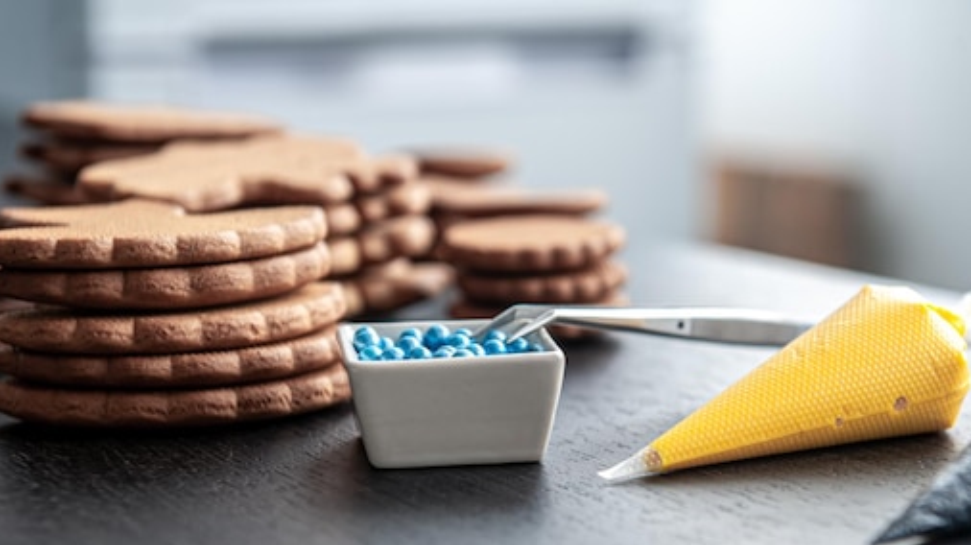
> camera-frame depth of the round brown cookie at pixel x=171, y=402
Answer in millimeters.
Somewhere near 781 millimeters.
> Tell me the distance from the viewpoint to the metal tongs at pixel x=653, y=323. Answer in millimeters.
831 millimeters.
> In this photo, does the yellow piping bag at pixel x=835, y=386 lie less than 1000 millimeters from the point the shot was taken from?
yes
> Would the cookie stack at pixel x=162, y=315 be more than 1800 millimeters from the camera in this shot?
no
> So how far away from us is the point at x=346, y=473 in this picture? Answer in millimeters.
About 746 millimeters.
